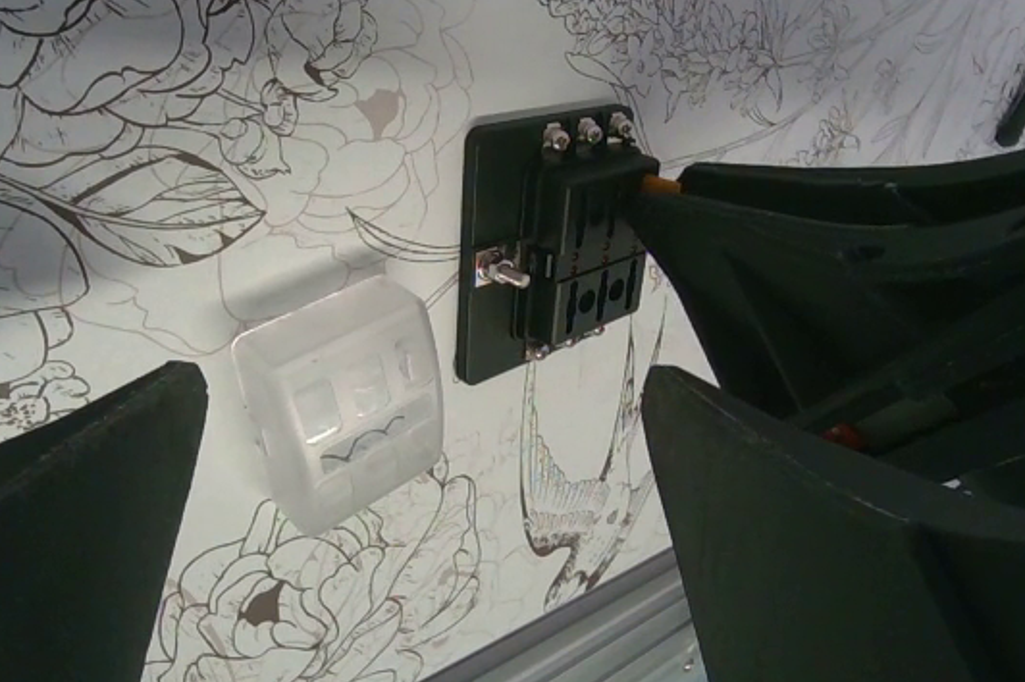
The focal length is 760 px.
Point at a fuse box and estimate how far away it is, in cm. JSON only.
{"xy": [492, 209], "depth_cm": 22.5}
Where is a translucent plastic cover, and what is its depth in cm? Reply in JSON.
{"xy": [338, 403], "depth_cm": 19.0}
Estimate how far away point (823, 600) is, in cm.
8.1
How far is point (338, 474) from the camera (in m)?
0.20
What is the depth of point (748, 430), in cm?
10.3
